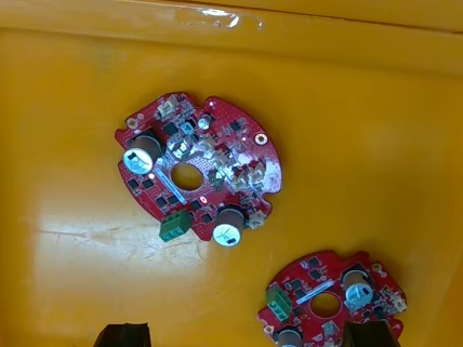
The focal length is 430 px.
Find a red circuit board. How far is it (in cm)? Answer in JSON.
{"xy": [302, 281], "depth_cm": 27.2}
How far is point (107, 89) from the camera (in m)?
0.225
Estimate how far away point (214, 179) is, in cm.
23.6
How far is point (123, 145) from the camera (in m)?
0.232
